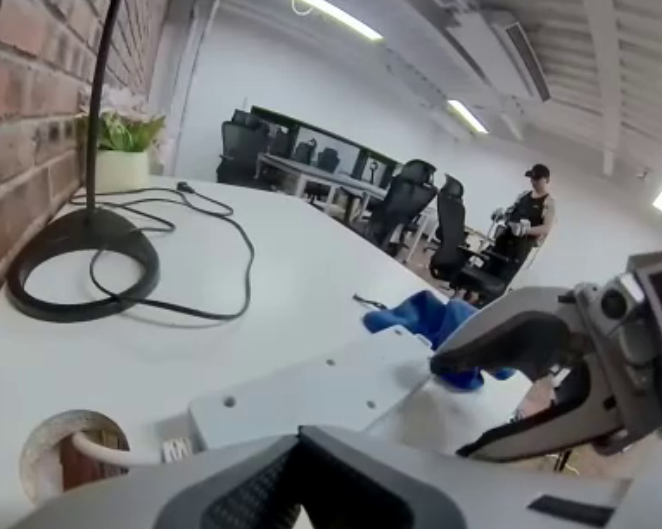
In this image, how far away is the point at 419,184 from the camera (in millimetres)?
1874

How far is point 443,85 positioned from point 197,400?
4951 millimetres

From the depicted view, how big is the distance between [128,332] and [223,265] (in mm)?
149

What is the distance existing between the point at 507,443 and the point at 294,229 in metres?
0.471

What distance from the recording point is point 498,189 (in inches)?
171.41

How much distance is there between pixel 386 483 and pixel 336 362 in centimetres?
10.8

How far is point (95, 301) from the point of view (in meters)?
0.150

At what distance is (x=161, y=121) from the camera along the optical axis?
0.429m

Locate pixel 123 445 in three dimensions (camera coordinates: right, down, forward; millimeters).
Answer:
(-103, 89, 87)

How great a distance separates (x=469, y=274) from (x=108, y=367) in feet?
7.169

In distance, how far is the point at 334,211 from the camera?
11.980 ft

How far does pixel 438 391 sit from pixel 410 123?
17.440 feet

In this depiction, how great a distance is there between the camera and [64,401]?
87 millimetres

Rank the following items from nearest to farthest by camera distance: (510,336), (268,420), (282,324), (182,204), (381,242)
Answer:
(268,420)
(510,336)
(282,324)
(182,204)
(381,242)

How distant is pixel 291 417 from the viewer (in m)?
0.113

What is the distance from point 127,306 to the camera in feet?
0.552

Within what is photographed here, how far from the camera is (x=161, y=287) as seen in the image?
210 mm

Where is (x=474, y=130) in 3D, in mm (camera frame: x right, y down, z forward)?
(2858, -2690, 4751)

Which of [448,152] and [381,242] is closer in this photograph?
[381,242]

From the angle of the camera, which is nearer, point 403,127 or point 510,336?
point 510,336

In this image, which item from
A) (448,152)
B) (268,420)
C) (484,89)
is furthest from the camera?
(448,152)

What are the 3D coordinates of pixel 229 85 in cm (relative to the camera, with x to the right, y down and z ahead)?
(-123.8, -236.6, 294.5)

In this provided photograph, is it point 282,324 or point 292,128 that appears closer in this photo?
point 282,324
